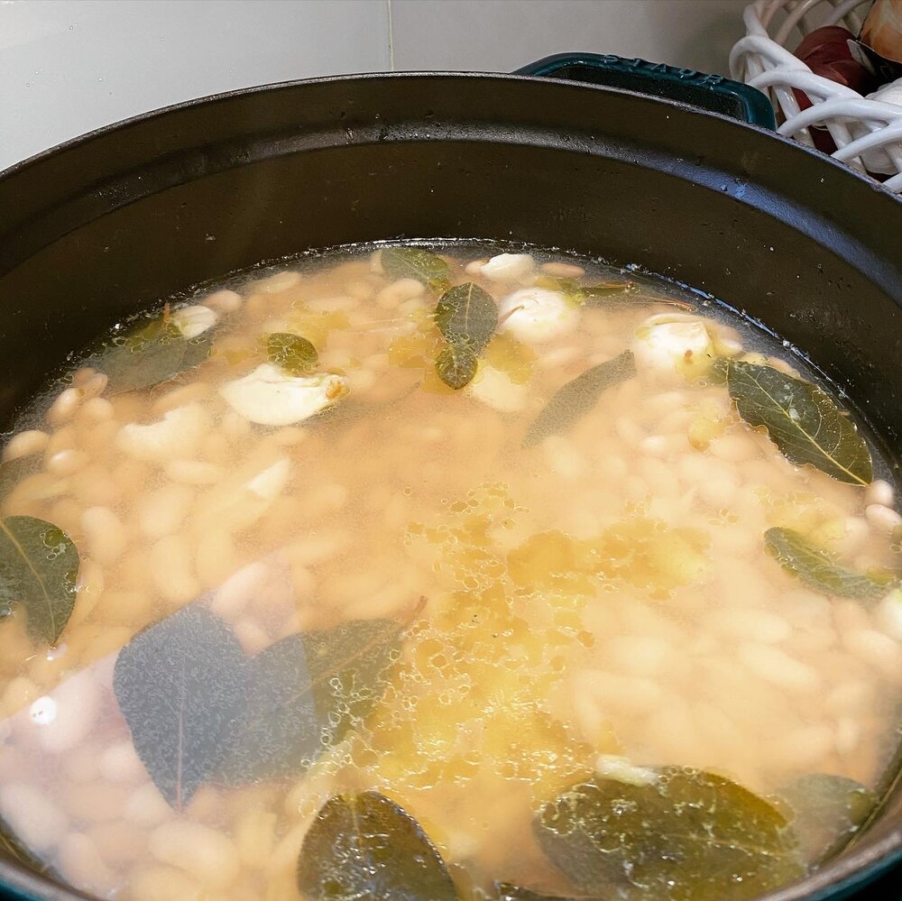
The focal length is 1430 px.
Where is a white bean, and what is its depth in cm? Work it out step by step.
Position in the image: (197, 852)
Edges: (152, 832), (238, 871)
Apparent size = √((238 - 152)² + (871 - 832)²) = 94 px
True size ≈ 2.1 cm
Depth = focal length · true size / apparent size = 1430 · 2.1 / 94 = 31.9 cm
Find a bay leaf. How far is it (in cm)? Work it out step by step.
Position in the image: (181, 697)
Edges: (172, 805), (188, 605)
Apparent size = √((188 - 172)² + (805 - 605)²) = 201 px
True size ≈ 4.7 cm
Depth = focal length · true size / apparent size = 1430 · 4.7 / 201 = 33.4 cm
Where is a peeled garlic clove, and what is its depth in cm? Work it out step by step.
Position in the image: (281, 395)
Edges: (223, 397), (347, 391)
Apparent size = √((347 - 223)² + (397 - 391)²) = 124 px
True size ≈ 3.4 cm
Depth = focal length · true size / apparent size = 1430 · 3.4 / 124 = 39.2 cm
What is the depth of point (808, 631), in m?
0.347
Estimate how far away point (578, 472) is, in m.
0.377
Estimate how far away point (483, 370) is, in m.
0.405
